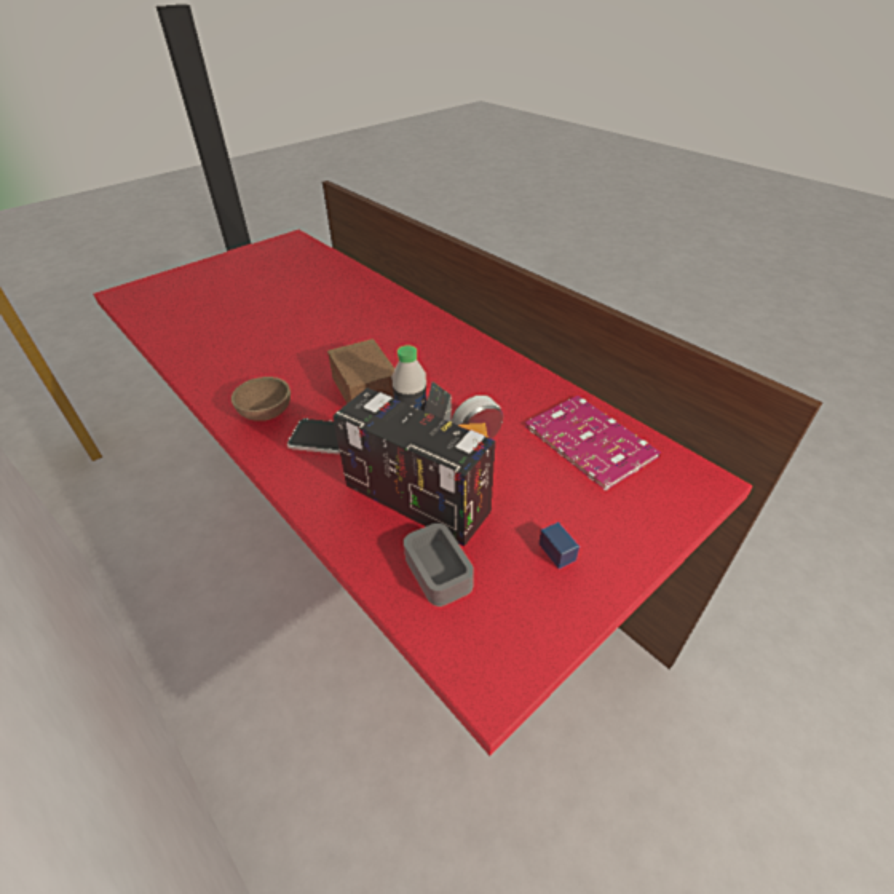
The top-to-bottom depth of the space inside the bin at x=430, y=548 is 2.8cm.
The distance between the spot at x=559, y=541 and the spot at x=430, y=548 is 17.8cm.
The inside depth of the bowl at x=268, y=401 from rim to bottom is 3.5cm.
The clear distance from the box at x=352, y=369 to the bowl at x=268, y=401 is 8.8cm.
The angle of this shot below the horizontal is 43 degrees.
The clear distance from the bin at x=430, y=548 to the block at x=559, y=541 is 11.3cm.
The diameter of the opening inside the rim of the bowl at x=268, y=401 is 9.3cm.
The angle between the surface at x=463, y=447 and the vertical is 90 degrees.
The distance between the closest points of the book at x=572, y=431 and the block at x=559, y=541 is 12.5cm.
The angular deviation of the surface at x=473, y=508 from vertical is 0 degrees.
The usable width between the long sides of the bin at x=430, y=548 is 4.8cm.
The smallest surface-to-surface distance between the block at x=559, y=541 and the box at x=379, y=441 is 8.6cm.
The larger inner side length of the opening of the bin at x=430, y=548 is 8.4cm.
